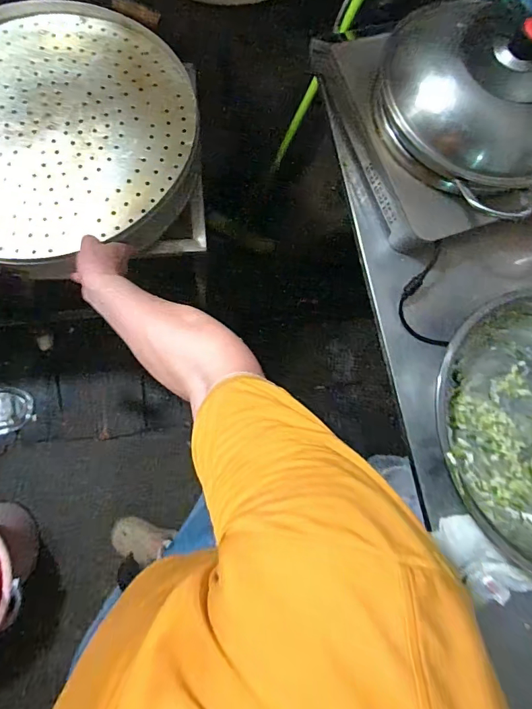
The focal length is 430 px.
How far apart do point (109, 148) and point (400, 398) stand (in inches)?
25.41

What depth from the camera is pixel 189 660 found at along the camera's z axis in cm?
27.6

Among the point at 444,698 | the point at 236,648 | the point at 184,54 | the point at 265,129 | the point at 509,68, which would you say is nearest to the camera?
the point at 444,698

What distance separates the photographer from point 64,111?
64.2 centimetres

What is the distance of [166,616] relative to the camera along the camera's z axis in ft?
1.042

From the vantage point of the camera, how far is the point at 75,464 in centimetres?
146.5

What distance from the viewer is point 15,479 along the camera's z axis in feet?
4.634

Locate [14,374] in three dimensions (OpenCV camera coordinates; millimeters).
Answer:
(-805, 27, 1402)

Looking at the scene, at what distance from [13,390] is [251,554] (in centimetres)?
137.9

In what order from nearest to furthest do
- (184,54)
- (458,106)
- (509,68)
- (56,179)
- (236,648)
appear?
1. (236,648)
2. (509,68)
3. (458,106)
4. (56,179)
5. (184,54)

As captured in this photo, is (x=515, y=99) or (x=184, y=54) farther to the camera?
(x=184, y=54)

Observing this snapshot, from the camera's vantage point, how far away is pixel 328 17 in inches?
28.52

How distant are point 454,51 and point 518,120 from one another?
0.141 meters

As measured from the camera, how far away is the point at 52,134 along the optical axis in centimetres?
64.0

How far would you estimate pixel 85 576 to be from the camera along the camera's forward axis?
57.23 inches

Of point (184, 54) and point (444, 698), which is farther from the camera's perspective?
point (184, 54)

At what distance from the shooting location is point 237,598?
27.0 cm

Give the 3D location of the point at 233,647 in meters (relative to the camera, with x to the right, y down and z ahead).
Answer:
(-0.017, 0.135, 0.261)

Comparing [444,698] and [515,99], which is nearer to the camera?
[444,698]

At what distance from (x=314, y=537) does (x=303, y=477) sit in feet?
0.134

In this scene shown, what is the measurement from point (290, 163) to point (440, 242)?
592mm

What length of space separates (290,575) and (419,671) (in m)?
0.066

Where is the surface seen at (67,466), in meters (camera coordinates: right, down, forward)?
(-0.625, 0.302, 1.459)
